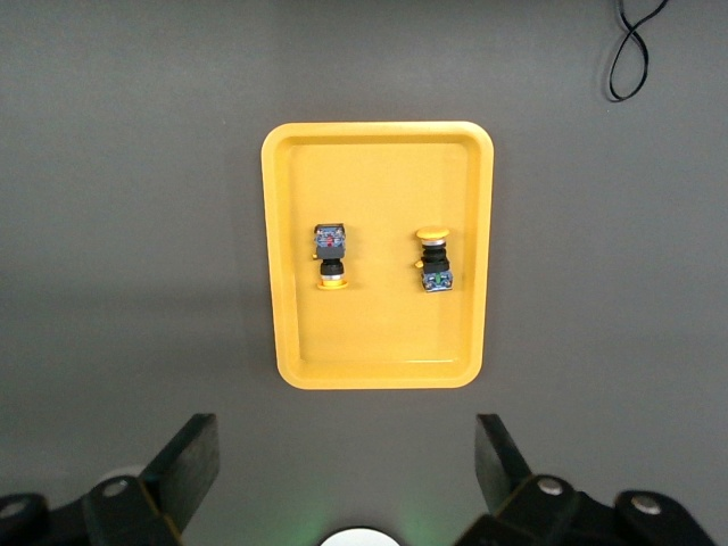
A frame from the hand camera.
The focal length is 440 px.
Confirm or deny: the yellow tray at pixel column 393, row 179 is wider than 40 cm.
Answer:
nope
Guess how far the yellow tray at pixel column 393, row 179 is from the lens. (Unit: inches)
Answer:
That's 20.9 in.
